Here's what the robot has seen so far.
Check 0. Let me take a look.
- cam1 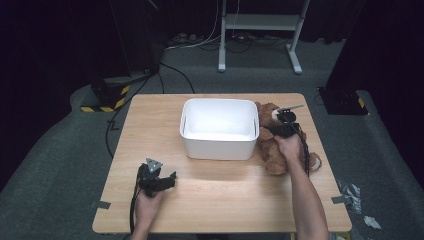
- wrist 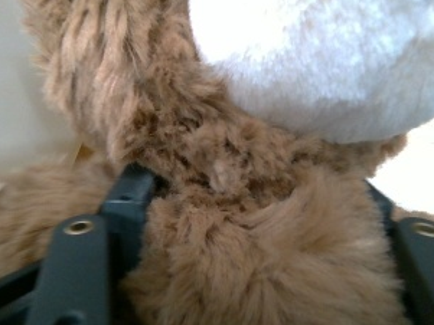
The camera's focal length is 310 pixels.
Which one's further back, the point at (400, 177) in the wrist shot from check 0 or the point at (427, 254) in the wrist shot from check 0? the point at (400, 177) in the wrist shot from check 0
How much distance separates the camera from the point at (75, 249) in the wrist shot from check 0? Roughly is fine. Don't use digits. six centimetres
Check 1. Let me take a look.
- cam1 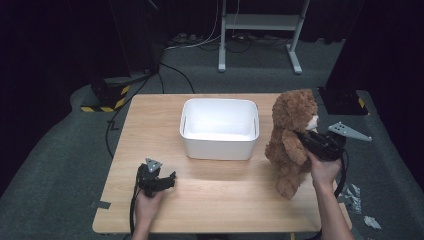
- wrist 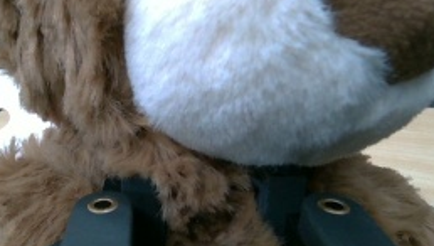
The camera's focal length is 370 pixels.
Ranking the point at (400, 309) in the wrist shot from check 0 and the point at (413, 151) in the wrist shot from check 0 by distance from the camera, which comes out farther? the point at (413, 151) in the wrist shot from check 0
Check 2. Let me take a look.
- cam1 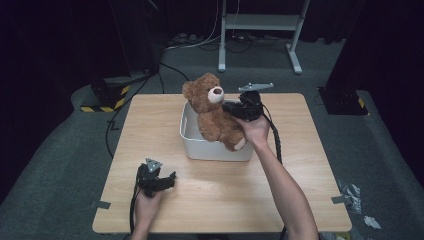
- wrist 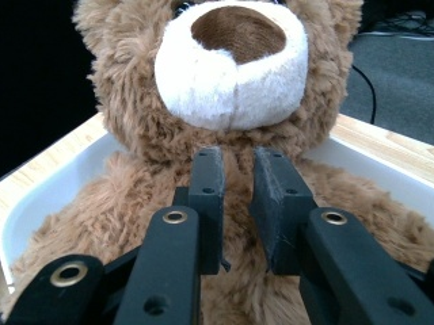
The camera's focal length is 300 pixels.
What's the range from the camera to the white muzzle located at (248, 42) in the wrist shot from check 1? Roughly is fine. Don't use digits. seven centimetres
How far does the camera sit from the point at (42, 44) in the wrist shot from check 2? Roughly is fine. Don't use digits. ninety-two centimetres
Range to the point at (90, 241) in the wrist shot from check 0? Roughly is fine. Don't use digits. seven centimetres
